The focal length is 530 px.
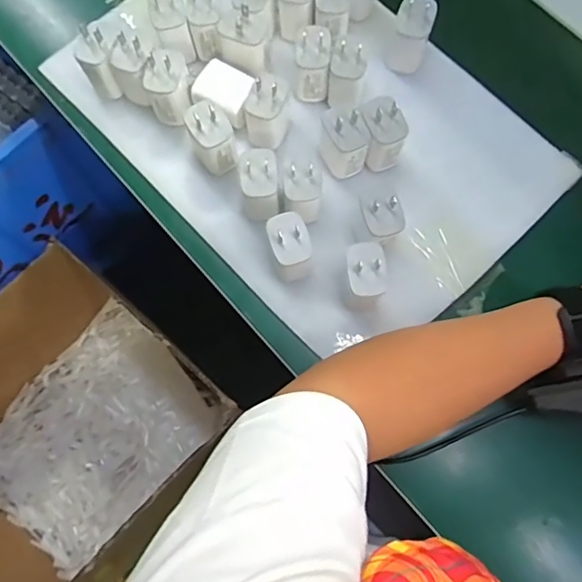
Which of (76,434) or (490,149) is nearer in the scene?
(490,149)

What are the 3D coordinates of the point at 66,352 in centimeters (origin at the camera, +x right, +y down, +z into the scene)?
(-41.7, 11.4, 98.6)

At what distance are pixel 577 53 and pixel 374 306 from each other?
0.988 ft

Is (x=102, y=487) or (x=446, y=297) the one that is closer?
(x=446, y=297)

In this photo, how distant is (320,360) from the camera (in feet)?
1.372

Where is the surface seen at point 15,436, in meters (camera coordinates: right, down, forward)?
(-0.521, 0.275, 1.002)

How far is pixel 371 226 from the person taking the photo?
0.394 metres

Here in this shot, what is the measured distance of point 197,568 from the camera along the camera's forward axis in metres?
0.198

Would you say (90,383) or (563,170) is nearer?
(563,170)

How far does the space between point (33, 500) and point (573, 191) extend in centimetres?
99.9

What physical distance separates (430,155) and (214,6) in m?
0.221

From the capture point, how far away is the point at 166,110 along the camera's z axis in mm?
441

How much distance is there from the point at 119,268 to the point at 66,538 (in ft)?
1.651

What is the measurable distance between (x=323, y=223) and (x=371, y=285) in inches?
3.25

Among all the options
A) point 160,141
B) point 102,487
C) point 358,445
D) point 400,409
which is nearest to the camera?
point 358,445

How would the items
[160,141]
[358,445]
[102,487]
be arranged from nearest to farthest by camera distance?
[358,445], [160,141], [102,487]

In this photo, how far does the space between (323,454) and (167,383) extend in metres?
0.832

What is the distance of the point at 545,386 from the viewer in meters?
0.373

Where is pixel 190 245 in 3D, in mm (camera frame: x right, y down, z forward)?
(-84, -38, 445)

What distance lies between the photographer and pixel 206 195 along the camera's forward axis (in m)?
0.450

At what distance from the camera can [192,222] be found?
44.6 cm

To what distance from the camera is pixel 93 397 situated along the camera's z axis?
3.347 ft

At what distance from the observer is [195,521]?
0.236 metres
